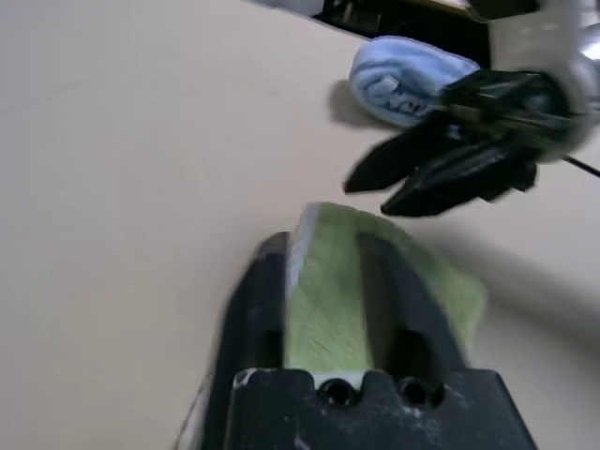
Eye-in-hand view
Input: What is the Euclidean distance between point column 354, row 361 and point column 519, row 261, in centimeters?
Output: Approx. 18.1 centimeters
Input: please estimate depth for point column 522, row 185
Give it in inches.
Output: Approx. 7.8 inches
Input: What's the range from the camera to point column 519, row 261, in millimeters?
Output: Approx. 290 millimeters
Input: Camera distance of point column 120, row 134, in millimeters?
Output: Approx. 356 millimeters
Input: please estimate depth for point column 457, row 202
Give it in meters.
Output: Approx. 0.186 meters
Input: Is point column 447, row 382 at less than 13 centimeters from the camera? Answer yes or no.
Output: Yes
